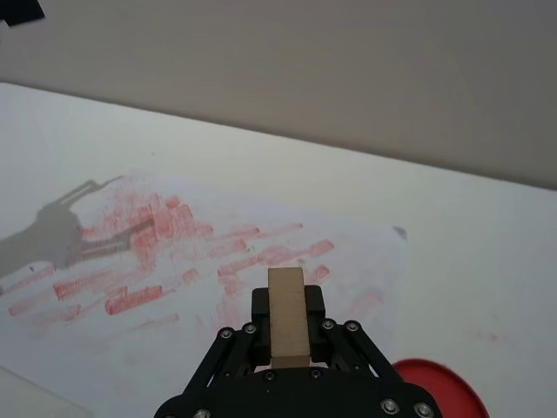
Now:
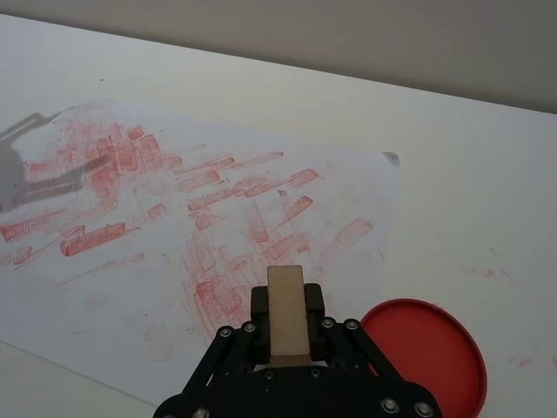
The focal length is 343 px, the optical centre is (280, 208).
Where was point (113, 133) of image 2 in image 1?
[153, 202]
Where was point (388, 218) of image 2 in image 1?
[397, 288]
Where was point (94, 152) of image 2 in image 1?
[136, 220]
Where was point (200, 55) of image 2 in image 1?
[229, 132]
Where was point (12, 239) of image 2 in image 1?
[64, 298]
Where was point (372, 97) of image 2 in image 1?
[381, 175]
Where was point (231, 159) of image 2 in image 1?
[257, 229]
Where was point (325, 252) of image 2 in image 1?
[340, 319]
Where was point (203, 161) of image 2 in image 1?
[231, 230]
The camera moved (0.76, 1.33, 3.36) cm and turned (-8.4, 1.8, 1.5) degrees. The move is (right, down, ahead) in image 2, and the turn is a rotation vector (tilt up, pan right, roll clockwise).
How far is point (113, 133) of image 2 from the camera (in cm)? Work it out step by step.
Same point in image 1: (153, 202)
Lens distortion: small
Corrected for the turn = (153, 202) rotated by (8.4, -1.8, -1.5) degrees = (138, 154)
Shift in x = 138 − 113 = 25 px
Pixels from centre = 138 − 280 = -142 px
Depth = (focal length × move right − pixels from centre × move ahead) ÷ shift = (343 × 0.76 − (-142) × 3.36) ÷ 25 = (260.68 − (-477.12)) ÷ 25 = 737.8 ÷ 25 = 29.5 cm
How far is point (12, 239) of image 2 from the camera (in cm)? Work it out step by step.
Same point in image 1: (64, 298)
Lens distortion: small
Corrected for the turn = (64, 298) rotated by (8.4, -1.8, -1.5) degrees = (57, 253)
Shift in x = 57 − 12 = 45 px
Pixels from centre = 57 − 280 = -223 px
Depth = (focal length × move right − pixels from centre × move ahead) ÷ shift = (343 × 0.76 − (-223) × 3.36) ÷ 45 = (260.68 − (-749.28)) ÷ 45 = 1009.96 ÷ 45 = 22.4 cm
